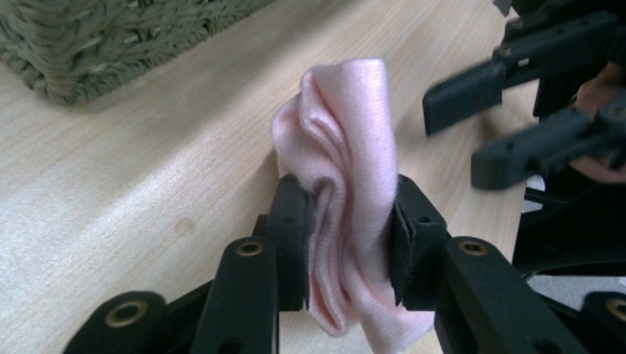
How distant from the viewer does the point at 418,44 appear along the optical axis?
0.709 ft

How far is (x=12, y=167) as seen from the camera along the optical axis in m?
0.086

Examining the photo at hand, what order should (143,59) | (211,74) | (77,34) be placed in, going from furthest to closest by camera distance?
(211,74) → (143,59) → (77,34)

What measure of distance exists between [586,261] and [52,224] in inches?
18.86

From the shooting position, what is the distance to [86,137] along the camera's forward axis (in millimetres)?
97

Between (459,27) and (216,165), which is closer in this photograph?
(216,165)

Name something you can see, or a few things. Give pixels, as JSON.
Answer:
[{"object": "pink cloth", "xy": [347, 198]}]

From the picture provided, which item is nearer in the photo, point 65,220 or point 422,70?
point 65,220

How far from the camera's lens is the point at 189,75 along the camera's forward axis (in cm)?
12.1

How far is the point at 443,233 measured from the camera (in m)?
0.063

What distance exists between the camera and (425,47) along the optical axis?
22.0 centimetres

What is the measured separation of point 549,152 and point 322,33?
0.386 ft

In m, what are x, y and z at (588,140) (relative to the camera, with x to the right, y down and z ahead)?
(0.100, -0.013, 0.115)

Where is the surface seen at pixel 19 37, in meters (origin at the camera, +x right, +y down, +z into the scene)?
(-0.070, -0.033, 0.076)

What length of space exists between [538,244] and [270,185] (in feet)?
1.299

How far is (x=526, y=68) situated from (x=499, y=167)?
68mm

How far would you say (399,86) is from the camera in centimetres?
19.0

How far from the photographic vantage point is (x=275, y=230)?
0.240 feet
